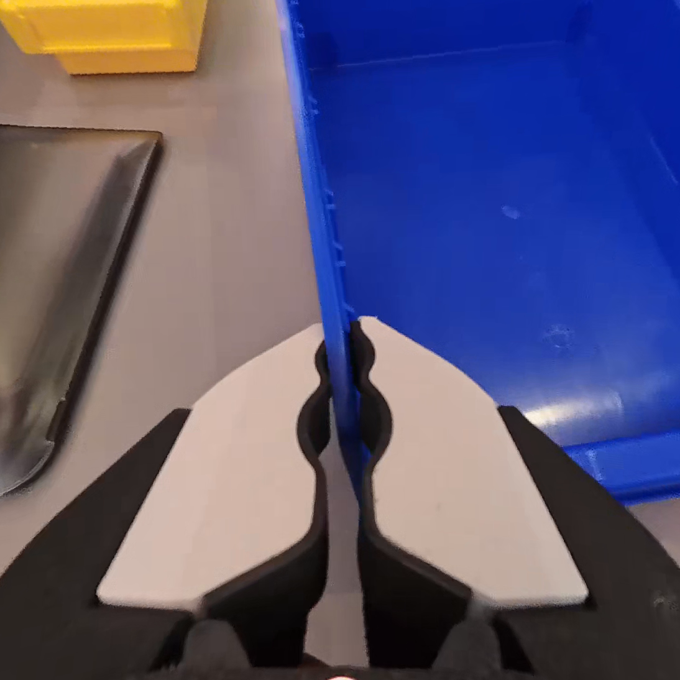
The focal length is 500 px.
Looking through the camera, point column 623, row 428 is about 8.1 inches away.
A straight line from point column 450, row 153 to point column 588, row 348 would be 5.2 inches long.
The distance of point column 495, row 104 from point column 623, row 428 is about 7.9 inches.
The camera sees point column 452, row 142 at a depth of 11.3 inches.
The real-world distance between point column 452, row 142 and point column 68, row 595 is approximately 11.2 inches.
Point column 68, row 595 is at a depth of 2.5 inches.
The depth of point column 495, row 104 minus the depth of point column 588, row 348 comes out to 3.0 inches.
The distance from the camera to point column 398, row 328 is 9.2 inches.
